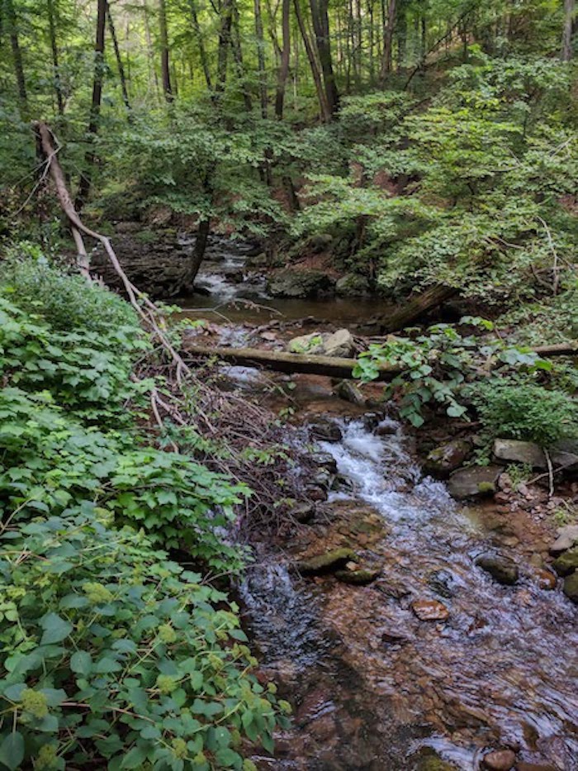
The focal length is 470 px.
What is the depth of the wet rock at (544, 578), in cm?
419.9
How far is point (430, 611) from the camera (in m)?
3.898
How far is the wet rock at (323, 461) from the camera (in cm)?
577.7
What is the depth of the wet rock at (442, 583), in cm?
420.9
